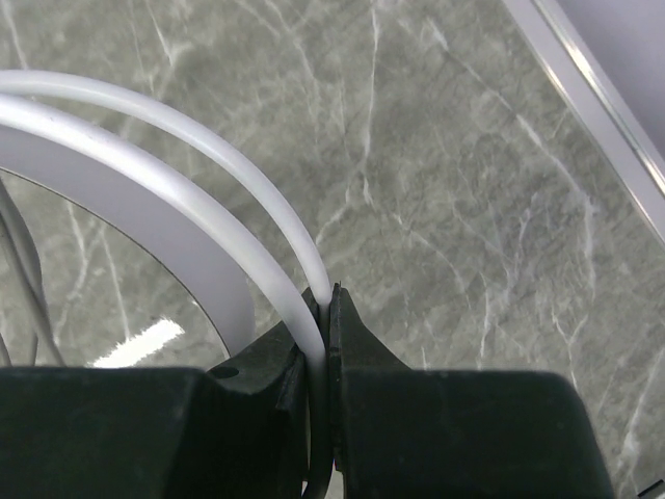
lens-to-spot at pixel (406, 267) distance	0.332 m
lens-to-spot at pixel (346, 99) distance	0.336 m
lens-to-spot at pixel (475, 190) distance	0.334 m
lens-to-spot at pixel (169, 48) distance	0.337 m
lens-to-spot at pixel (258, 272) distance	0.087 m
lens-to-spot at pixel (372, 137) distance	0.335 m
